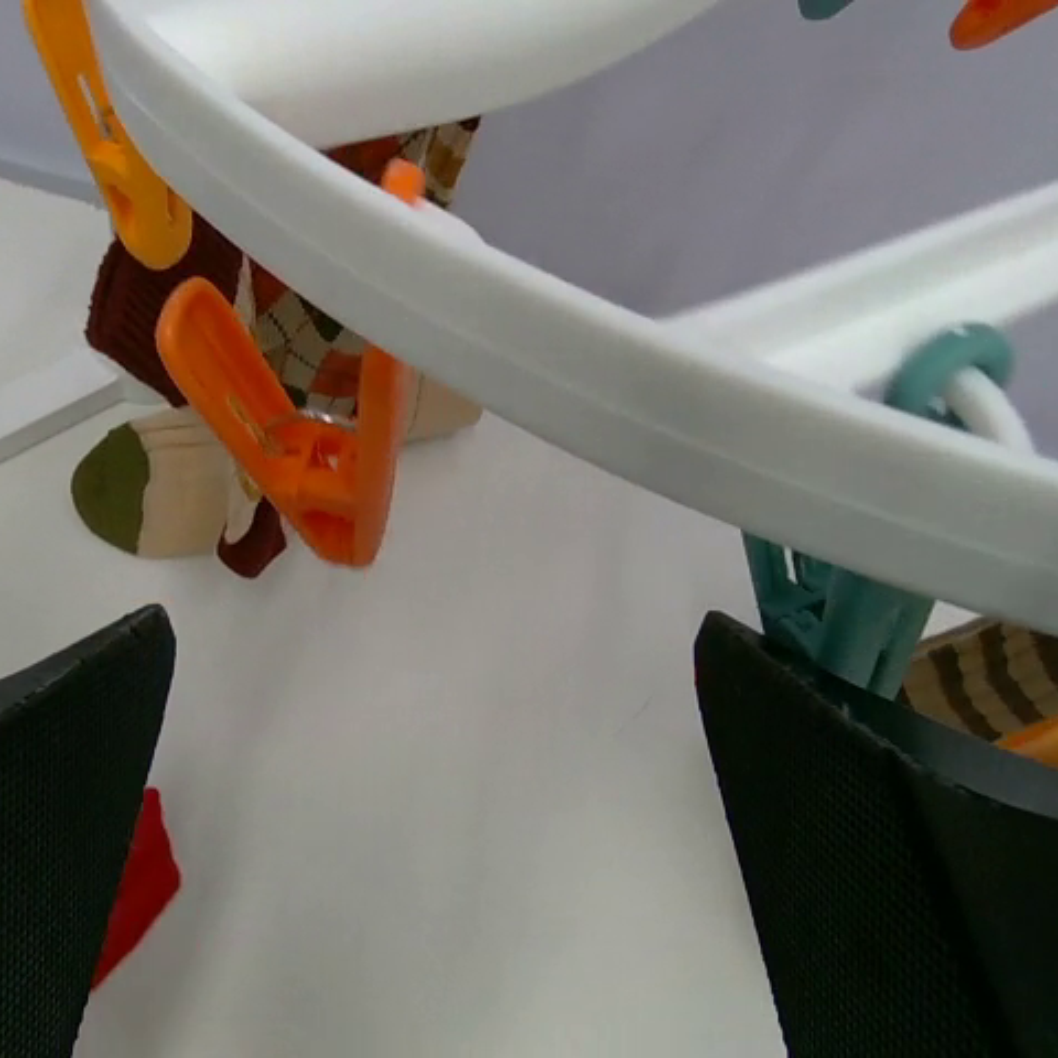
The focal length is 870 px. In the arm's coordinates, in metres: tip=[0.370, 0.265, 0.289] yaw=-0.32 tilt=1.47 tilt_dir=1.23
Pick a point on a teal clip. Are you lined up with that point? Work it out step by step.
Teal clip: at (856, 627)
Where the gripper would land, going straight down: (342, 918)
Gap right in the picture ≈ 0.048 m
Gap up in the picture ≈ -0.018 m (measured in the arm's xy plane; from this camera angle, the point appears above the landing spot)
Picture right, in the arm's axes = (cos(yaw), sin(yaw)) = (cos(-0.32), sin(-0.32)) = (0.949, -0.315)
Picture up, in the arm's axes = (-sin(yaw), cos(yaw)) = (0.315, 0.949)
Move = gap right * picture right + gap up * picture up = 0.048 * (0.949, -0.315) + (-0.018) * (0.315, 0.949) = (0.040, -0.032) m
New position = tip + move = (0.370, 0.265) + (0.040, -0.032) = (0.410, 0.233) m
Distance to move = sqrt(0.040^2 + (-0.032)^2) = 0.051 m
Lined up (within 0.02 m)? 0.051 >= 0.02, so no
